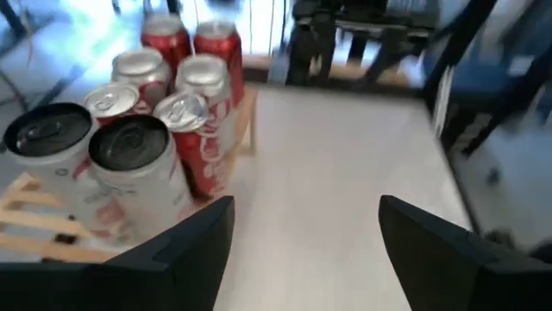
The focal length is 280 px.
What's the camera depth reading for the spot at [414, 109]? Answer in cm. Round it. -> 76 centimetres
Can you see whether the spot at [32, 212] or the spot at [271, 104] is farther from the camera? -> the spot at [271, 104]
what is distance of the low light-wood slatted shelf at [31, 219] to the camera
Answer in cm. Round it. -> 31 centimetres
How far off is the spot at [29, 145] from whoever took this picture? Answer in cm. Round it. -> 19 centimetres
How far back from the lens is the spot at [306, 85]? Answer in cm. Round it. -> 78 centimetres
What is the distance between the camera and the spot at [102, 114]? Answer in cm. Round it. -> 26 centimetres
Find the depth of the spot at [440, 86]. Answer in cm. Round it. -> 71 centimetres
